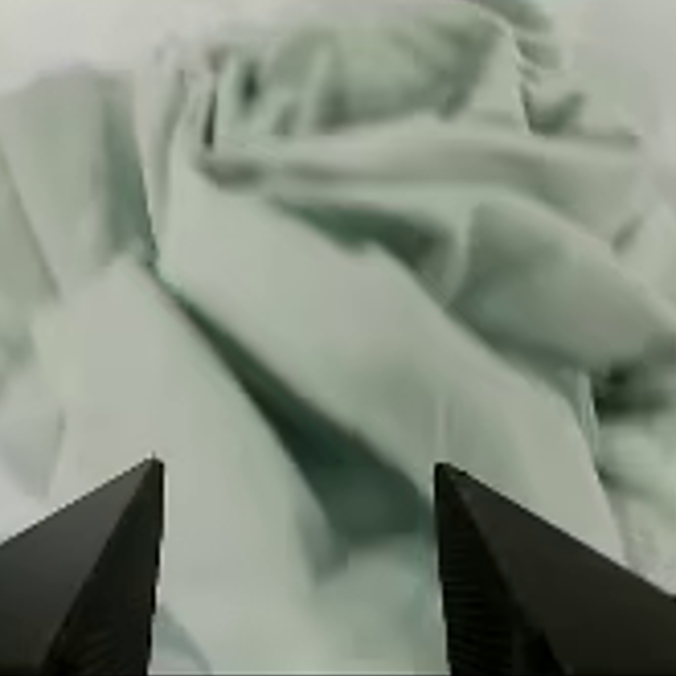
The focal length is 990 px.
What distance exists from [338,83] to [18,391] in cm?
15.1

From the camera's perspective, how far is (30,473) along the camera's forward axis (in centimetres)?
33.7

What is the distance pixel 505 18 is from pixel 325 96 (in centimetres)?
7.8

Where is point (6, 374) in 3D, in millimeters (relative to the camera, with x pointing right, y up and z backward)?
(-115, -13, -338)

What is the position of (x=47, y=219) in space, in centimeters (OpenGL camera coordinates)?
(-9.9, 4.1, -33.5)

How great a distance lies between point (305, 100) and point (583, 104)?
0.100 m

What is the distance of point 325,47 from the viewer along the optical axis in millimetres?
328

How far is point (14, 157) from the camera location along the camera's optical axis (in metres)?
0.335

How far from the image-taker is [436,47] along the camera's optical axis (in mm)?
333

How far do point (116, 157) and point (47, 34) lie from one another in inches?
1.99

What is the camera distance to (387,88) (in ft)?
1.086

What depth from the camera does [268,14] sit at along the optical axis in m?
0.349

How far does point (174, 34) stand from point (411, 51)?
3.32 inches

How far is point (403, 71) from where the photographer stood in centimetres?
33.1

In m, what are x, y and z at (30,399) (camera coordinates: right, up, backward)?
(-0.106, -0.021, -0.336)

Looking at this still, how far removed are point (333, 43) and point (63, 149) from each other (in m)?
0.099

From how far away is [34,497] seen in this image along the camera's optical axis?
0.339m

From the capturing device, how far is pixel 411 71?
332 millimetres
